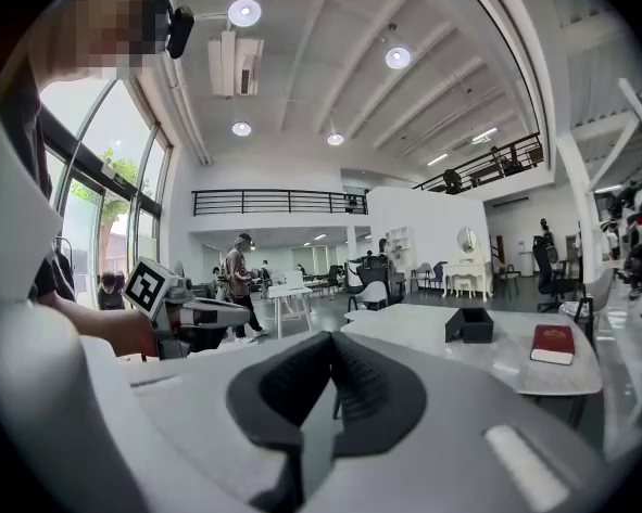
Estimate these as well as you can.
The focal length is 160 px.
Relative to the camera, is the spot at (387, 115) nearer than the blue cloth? Not found.
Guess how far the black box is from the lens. Approximately 0.5 m.
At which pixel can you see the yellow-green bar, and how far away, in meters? Yellow-green bar not visible.
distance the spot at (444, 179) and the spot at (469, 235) Approximately 3.1 m.
